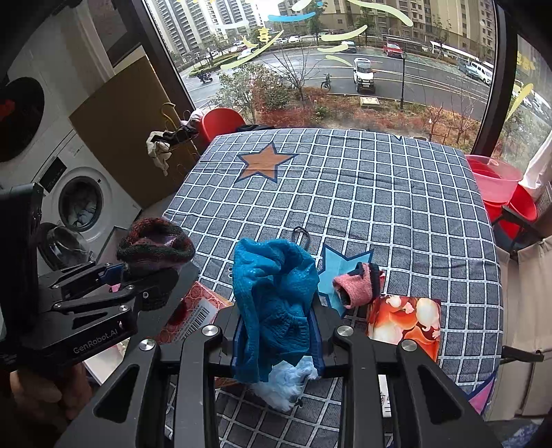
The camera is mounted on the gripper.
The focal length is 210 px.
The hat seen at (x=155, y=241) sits 15.2 centimeters from the camera.
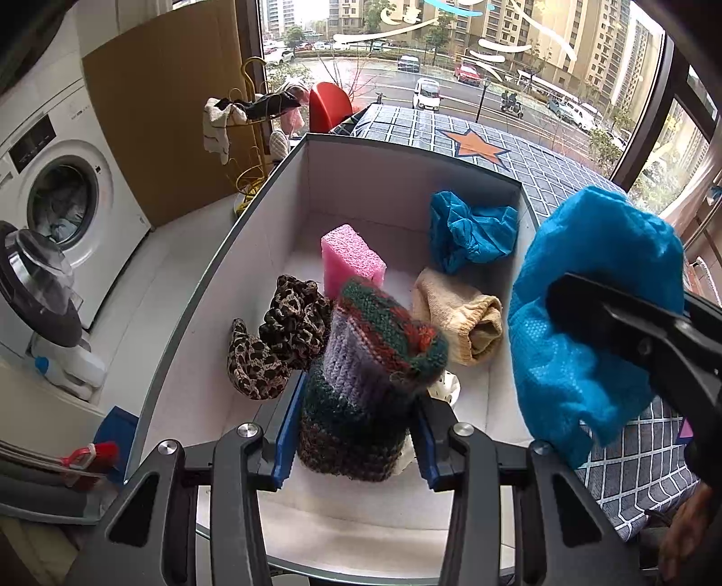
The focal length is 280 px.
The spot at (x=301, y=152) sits 20.8 centimeters from the camera.
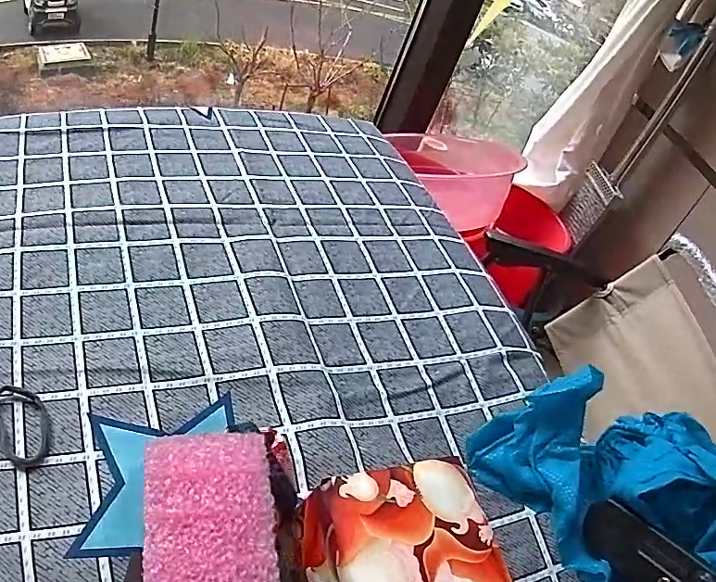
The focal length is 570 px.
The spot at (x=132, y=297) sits 36.2 centimeters from the camera.
